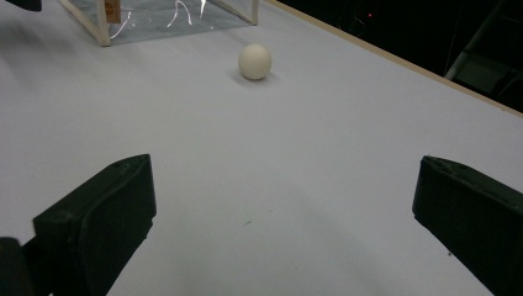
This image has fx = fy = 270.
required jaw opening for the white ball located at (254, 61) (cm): 3.9
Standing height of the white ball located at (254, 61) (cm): 3.6
